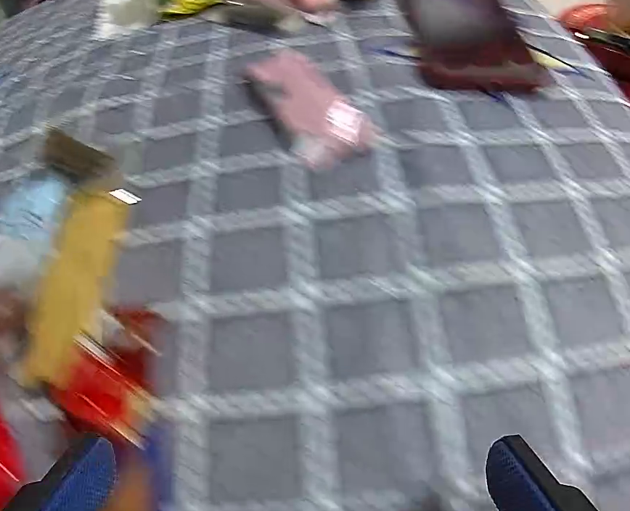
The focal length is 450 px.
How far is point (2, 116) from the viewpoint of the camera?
29.4cm

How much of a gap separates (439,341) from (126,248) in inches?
5.53

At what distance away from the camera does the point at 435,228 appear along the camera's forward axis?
18.2 centimetres

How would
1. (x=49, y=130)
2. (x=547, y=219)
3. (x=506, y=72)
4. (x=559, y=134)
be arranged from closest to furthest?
1. (x=547, y=219)
2. (x=559, y=134)
3. (x=506, y=72)
4. (x=49, y=130)

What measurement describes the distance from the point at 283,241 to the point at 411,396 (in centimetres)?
8.2

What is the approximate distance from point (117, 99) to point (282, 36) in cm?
12.1

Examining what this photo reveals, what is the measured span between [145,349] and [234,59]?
0.20 meters

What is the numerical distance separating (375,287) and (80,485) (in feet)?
0.40

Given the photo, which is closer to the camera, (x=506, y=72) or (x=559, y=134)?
(x=559, y=134)

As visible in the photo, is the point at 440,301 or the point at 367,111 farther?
the point at 367,111

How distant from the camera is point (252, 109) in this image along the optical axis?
9.47 inches

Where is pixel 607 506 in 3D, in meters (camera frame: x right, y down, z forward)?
(0.103, 0.082, 0.111)

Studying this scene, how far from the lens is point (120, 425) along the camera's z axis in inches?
5.64

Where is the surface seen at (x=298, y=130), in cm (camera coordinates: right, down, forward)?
(-0.8, -6.3, 21.8)

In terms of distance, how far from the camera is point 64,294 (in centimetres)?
16.2

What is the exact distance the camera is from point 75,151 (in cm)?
22.8

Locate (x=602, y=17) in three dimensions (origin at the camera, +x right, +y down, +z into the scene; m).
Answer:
(0.557, -0.482, 0.647)

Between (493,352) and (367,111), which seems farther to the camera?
(367,111)

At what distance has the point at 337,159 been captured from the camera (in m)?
0.21

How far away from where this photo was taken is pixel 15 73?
0.34 meters

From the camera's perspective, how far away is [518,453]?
0.304 feet

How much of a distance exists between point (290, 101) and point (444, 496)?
0.20 m

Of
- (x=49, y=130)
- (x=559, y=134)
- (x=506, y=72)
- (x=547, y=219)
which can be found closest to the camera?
(x=547, y=219)
